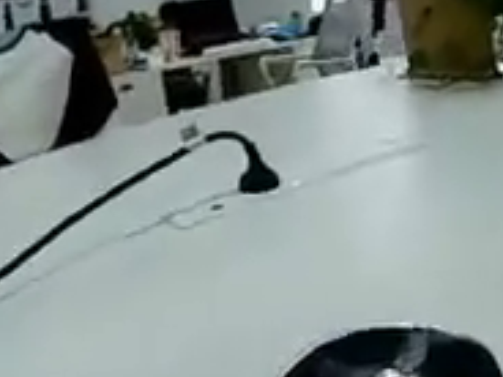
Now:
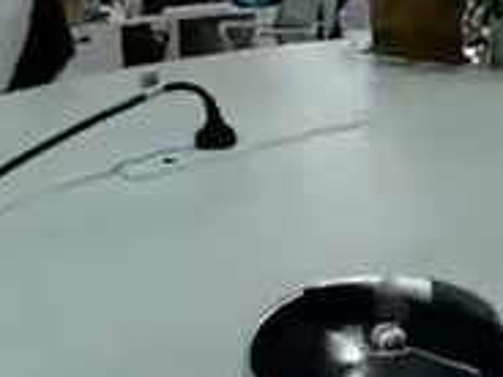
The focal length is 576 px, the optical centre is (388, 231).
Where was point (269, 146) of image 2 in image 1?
[312, 182]
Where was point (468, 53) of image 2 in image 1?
[502, 68]
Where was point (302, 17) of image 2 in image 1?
[339, 46]
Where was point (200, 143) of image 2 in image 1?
[244, 187]
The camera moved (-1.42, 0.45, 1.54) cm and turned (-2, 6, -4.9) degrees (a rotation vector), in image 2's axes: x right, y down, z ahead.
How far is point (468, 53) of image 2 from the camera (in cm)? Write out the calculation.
Match in image 1: (502, 68)
Lens distortion: too large to triangulate
Estimated depth ≈ 97.4 cm
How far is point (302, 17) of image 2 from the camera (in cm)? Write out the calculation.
Match in image 1: (339, 46)
Lens distortion: too large to triangulate
Estimated depth ≈ 263.6 cm
